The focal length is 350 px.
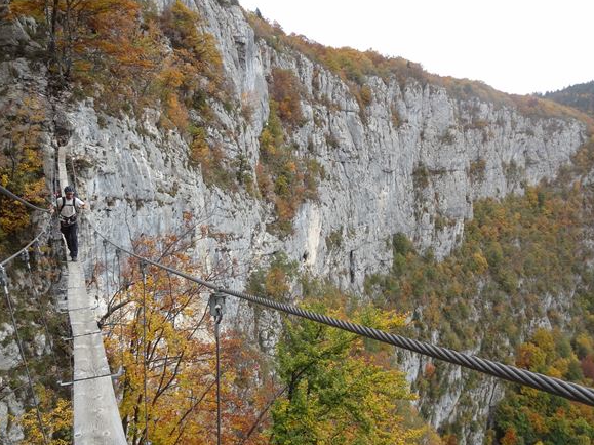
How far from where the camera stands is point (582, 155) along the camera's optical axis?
71878 mm

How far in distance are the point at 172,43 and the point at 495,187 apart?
60.6 meters

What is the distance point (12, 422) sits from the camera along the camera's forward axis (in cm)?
582

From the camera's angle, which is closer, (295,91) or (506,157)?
(295,91)

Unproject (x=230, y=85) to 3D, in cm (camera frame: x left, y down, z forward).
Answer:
(383, -788, 2002)

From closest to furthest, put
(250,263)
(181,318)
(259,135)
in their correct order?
1. (181,318)
2. (250,263)
3. (259,135)

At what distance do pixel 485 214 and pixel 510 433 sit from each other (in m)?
32.2

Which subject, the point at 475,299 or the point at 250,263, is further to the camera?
the point at 475,299

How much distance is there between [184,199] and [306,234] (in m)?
14.0

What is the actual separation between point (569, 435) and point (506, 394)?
7.59 meters

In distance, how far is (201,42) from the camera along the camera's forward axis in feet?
56.8

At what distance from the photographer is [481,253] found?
179ft

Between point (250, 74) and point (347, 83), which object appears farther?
point (347, 83)

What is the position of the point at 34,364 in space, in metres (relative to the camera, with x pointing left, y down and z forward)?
(5.00, 2.70, 6.72)

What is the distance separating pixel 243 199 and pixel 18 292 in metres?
12.2

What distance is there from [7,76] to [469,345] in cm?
5220

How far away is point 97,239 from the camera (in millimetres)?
9119

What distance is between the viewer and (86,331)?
4647mm

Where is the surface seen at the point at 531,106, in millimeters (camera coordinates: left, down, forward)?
(-49096, -24342, 71209)

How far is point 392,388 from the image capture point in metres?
9.46

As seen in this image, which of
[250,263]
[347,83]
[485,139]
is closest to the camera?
[250,263]

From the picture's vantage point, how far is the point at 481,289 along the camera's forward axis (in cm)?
5243

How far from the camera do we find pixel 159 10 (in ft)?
52.5
